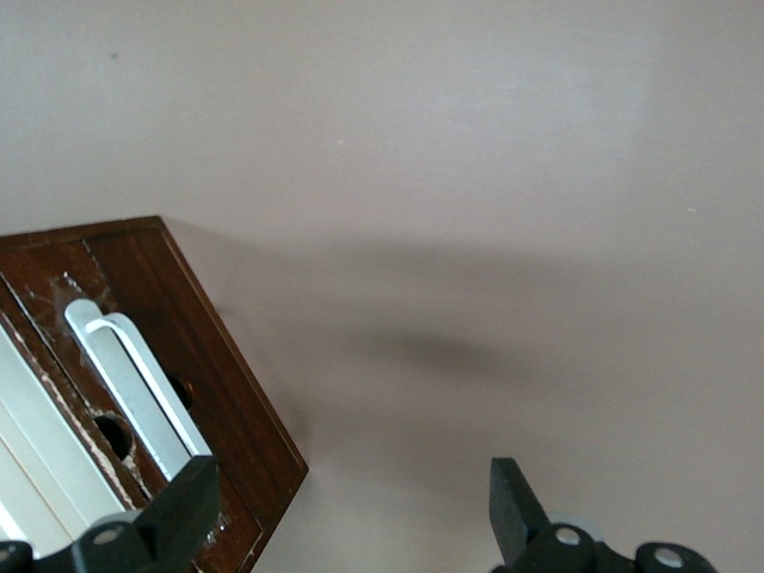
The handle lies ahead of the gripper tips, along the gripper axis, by 8.9 inches.
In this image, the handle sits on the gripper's left.
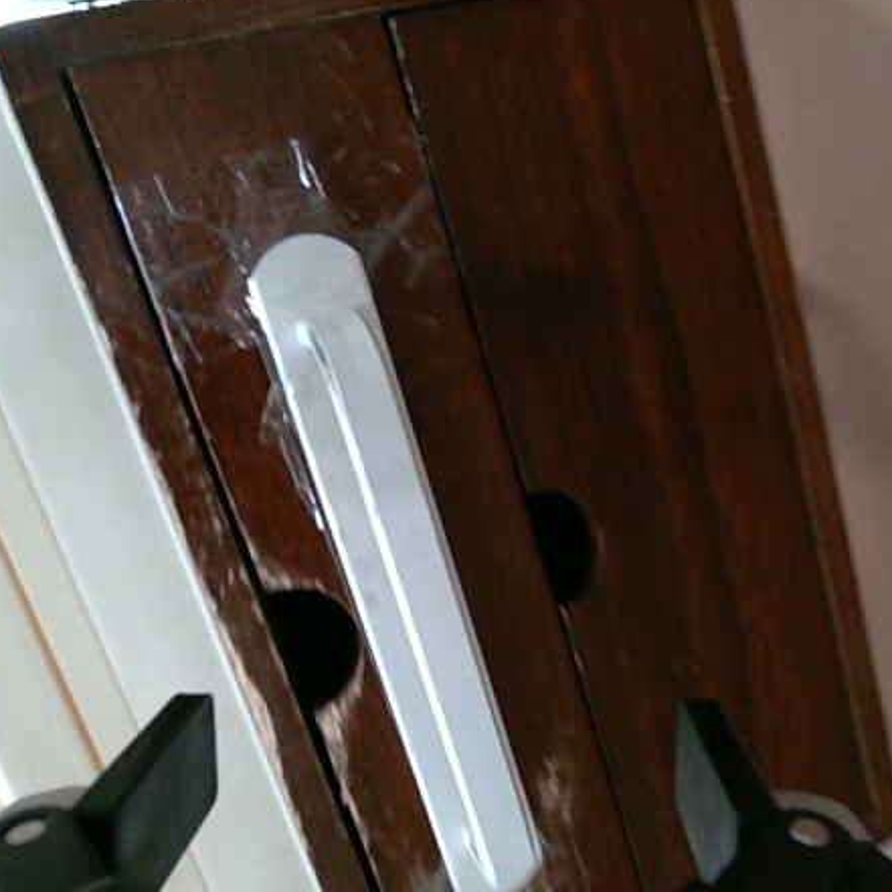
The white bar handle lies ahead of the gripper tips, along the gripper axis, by 2.3 inches.
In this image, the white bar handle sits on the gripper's left.
